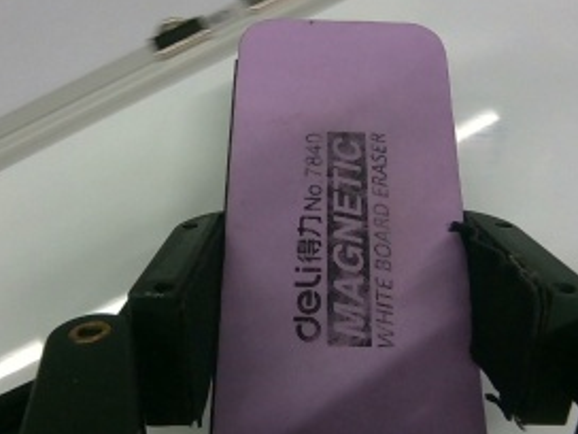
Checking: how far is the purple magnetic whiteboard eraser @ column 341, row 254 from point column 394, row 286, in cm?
1.1 cm or so.

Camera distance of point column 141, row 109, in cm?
It's 14.8 cm away.

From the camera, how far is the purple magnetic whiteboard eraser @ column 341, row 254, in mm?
I'd say 86 mm.

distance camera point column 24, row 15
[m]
Looks like 0.178 m.

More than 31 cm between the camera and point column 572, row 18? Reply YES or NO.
NO.

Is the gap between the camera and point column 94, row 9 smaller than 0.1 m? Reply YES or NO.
NO.

